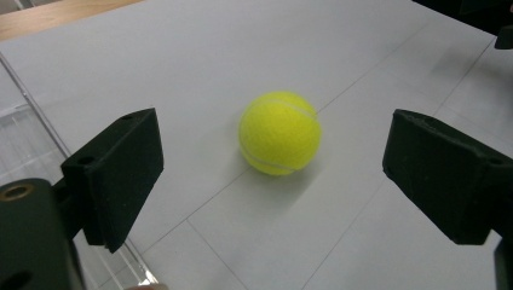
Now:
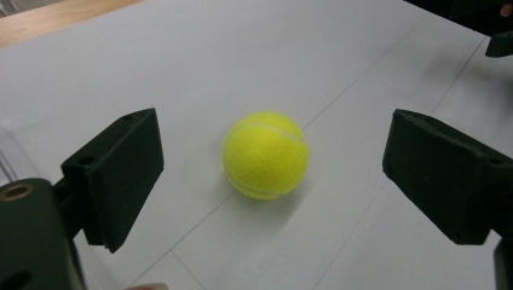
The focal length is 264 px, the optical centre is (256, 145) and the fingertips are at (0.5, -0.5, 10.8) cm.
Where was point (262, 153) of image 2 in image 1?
[277, 127]
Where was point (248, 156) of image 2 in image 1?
[264, 129]
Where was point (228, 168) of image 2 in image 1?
[243, 143]
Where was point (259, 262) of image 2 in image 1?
[271, 234]
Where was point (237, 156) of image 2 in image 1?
[253, 130]
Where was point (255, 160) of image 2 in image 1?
[271, 133]
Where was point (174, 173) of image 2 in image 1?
[188, 153]
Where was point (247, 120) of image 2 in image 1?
[261, 98]
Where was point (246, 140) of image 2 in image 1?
[262, 114]
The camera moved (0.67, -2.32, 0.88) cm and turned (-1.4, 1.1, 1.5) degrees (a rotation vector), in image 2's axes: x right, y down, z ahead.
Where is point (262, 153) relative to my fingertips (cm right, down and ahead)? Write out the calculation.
In image 1: (277, 127)
Lens distortion: small
Without the rotation = (277, 127) rotated by (1.4, -1.1, -1.5) degrees = (271, 120)
Disparity in y = 120 − 153 = -33 px
Pixels from centre = 120 − 145 = -25 px
Depth = (focal length × move down − pixels from centre × move ahead) / disparity = (264 × (-2.32) − (-25) × 0.88) / (-33) = (-612.48 − (-22)) / (-33) = -590.48 / (-33) = 17.9 cm
Right of the camera = (x − centre x) × depth / focal length = (262 − 256) × 17.9 / 264 = 0.4 cm
Down from the camera = (y − centre y) × depth / focal length = (153 − 145) × 17.9 / 264 = 0.5 cm
Offset = (right, down, depth) − fingertips = (0.4, 0.5, 17.9) − (0.5, -0.5, 10.8) = (-0.1, 1.0, 7.1) cm
Is that point where the fingertips would close? no
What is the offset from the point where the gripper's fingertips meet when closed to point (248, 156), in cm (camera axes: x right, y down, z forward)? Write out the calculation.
In image 1: (264, 129)
Lens distortion: small
Without the rotation = (264, 129) rotated by (1.4, -1.1, -1.5) degrees = (258, 122)
Disparity in y = 122 − 156 = -34 px
Pixels from centre = 122 − 145 = -23 px
Depth = (focal length × move down − pixels from centre × move ahead) / disparity = (264 × (-2.32) − (-23) × 0.88) / (-34) = (-612.48 − (-20.24)) / (-34) = -592.24 / (-34) = 17.4 cm
Right of the camera = (x − centre x) × depth / focal length = (248 − 256) × 17.4 / 264 = -0.5 cm
Down from the camera = (y − centre y) × depth / focal length = (156 − 145) × 17.4 / 264 = 0.7 cm
Offset = (right, down, depth) − fingertips = (-0.5, 0.7, 17.4) − (0.5, -0.5, 10.8) = (-1.0, 1.2, 6.6) cm
Is that point where the fingertips would close? no
